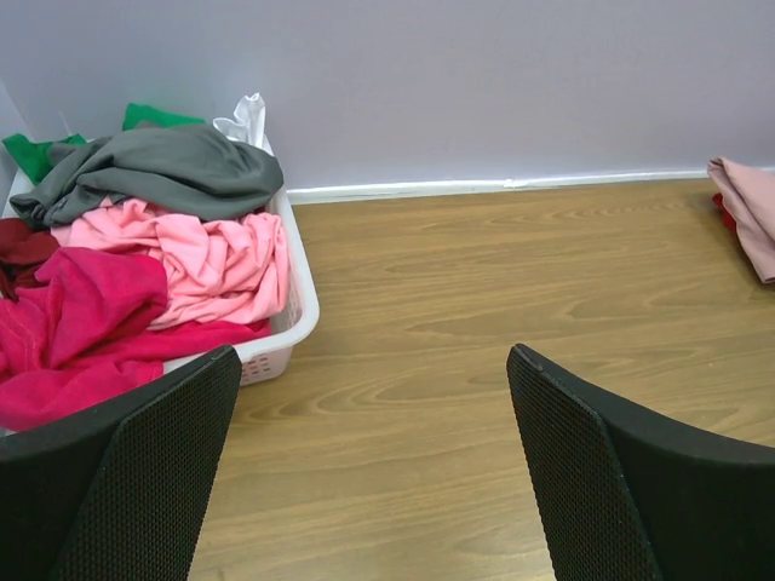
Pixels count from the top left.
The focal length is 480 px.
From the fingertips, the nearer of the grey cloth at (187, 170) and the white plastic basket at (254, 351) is the white plastic basket.
